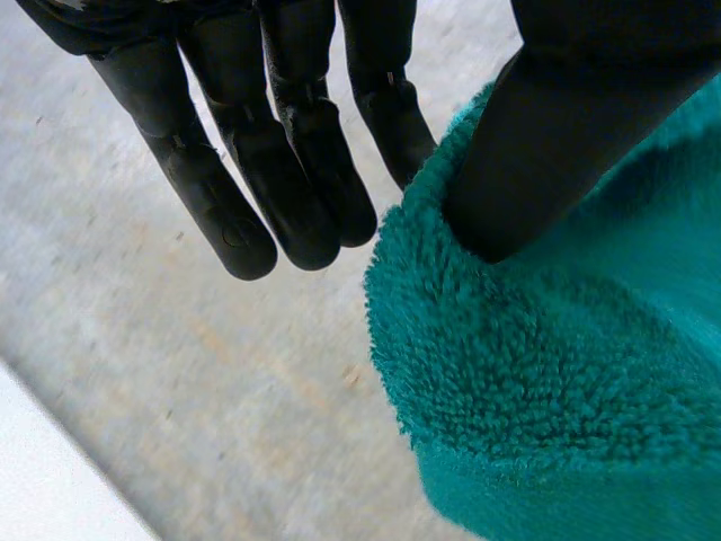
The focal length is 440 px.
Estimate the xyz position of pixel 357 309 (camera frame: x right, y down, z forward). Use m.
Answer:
(-0.006, 0.051, 0.640)

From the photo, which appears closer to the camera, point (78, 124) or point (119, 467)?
point (119, 467)

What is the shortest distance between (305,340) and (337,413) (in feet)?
0.355

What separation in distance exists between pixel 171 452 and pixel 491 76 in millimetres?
758

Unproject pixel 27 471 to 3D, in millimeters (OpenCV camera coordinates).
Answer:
(-430, 254, 565)

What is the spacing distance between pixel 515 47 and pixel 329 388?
64.2 centimetres

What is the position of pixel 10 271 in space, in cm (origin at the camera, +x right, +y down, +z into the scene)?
(-53.7, -0.5, 67.1)

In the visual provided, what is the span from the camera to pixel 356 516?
57.2 cm

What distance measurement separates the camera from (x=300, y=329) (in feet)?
2.069

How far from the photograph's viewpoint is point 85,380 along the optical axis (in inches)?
24.37

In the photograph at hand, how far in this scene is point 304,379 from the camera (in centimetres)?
61.4

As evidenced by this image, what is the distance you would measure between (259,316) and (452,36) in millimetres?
572

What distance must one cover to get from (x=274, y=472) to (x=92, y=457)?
247 millimetres

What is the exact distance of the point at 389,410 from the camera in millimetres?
606

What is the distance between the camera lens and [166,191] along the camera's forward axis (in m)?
0.681

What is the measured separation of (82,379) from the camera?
2.033 feet

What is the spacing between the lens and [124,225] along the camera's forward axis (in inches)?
26.55

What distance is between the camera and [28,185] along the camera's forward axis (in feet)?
2.295

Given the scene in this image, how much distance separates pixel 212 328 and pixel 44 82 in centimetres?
52.3

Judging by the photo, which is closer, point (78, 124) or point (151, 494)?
point (151, 494)
